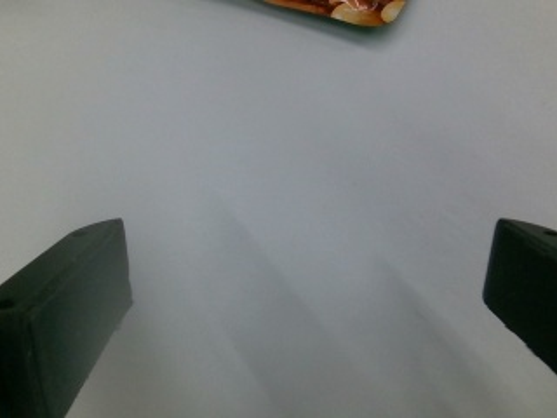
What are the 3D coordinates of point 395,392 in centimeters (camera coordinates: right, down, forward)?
(3.5, 5.5, 11.4)

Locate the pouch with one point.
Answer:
(342, 9)

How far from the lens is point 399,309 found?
0.12 metres

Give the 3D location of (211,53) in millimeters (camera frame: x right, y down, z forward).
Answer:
(-33, -77, 185)

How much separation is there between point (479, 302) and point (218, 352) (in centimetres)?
8.7

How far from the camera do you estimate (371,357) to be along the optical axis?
119mm

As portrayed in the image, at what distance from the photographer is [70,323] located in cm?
6.8

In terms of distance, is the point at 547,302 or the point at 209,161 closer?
the point at 547,302

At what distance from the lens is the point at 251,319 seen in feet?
0.41

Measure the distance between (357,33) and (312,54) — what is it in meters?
0.03

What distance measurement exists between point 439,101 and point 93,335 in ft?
0.51

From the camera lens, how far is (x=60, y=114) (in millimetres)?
172

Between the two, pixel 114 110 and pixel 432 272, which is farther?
pixel 114 110

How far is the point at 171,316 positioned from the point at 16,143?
0.11 metres

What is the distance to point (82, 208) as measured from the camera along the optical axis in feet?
0.49

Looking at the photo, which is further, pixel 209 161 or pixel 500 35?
pixel 500 35

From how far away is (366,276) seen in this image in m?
0.13

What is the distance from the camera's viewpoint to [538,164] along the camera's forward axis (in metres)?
0.15
